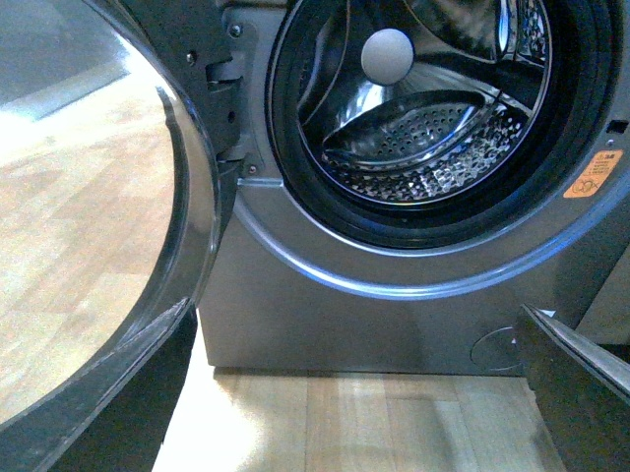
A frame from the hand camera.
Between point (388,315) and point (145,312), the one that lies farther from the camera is point (388,315).
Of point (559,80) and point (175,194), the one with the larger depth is point (559,80).
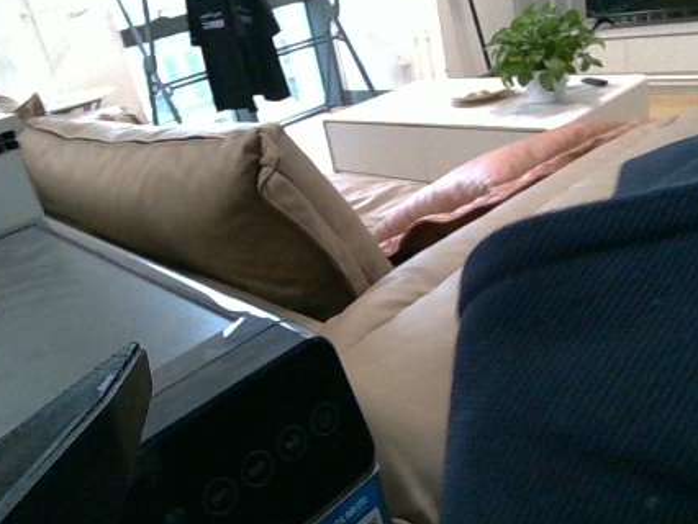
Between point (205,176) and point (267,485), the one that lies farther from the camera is point (205,176).
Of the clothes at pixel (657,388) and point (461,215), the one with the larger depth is point (461,215).
